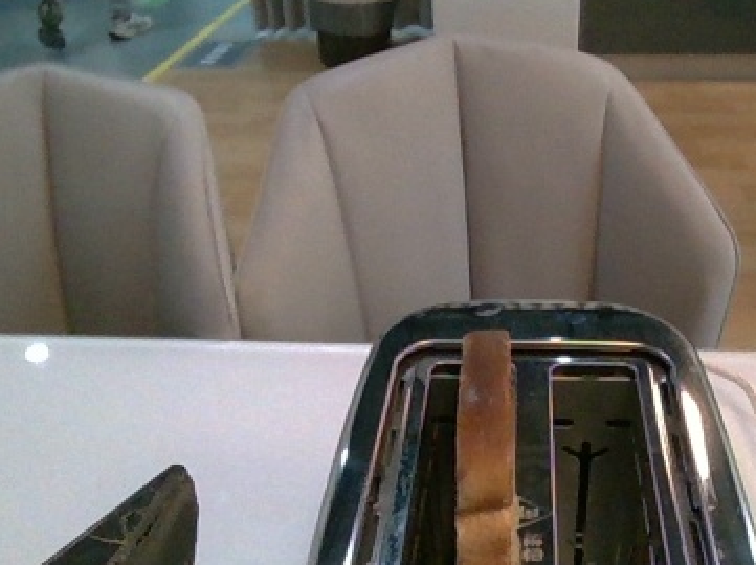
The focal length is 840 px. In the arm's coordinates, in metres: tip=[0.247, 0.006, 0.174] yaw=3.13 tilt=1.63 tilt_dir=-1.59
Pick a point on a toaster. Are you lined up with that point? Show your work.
Toaster: pixel (532, 536)
Going straight down, the gripper lands: below the image
Gap right in the image ≈ 0.010 m
Gap up in the image ≈ 0.142 m
Image right, in the arm's axes = (cos(yaw), sin(yaw)) = (cos(3.13), sin(3.13)) = (-1.000, 0.012)
Image up, in the arm's axes = (-sin(yaw), cos(yaw)) = (-0.012, -1.000)
Move = gap right × image right + gap up × image up = 0.010 × (-1.000, 0.012) + 0.142 × (-0.012, -1.000) = (-0.012, -0.142) m
Goal = tip + move = (0.247, 0.006) + (-0.012, -0.142) = (0.235, -0.136) m
Length of the move = √((-0.012)² + (-0.142)²) = 0.143 m
Lined up (within 0.02 m)? 0.143 ≥ 0.02, so no
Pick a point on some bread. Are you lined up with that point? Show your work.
Bread: pixel (486, 484)
Going straight down, the gripper lands: below the image
Gap right in the image ≈ -0.006 m
Gap up in the image ≈ 0.139 m
Image right, in the arm's axes = (cos(yaw), sin(yaw)) = (cos(3.13), sin(3.13)) = (-1.000, 0.012)
Image up, in the arm's axes = (-sin(yaw), cos(yaw)) = (-0.012, -1.000)
Move = gap right × image right + gap up × image up = -0.006 × (-1.000, 0.012) + 0.139 × (-0.012, -1.000) = (0.004, -0.139) m
Goal = tip + move = (0.247, 0.006) + (0.004, -0.139) = (0.251, -0.133) m
Length of the move = √(0.004² + (-0.139)²) = 0.139 m
Lined up (within 0.02 m)? 0.139 ≥ 0.02, so no
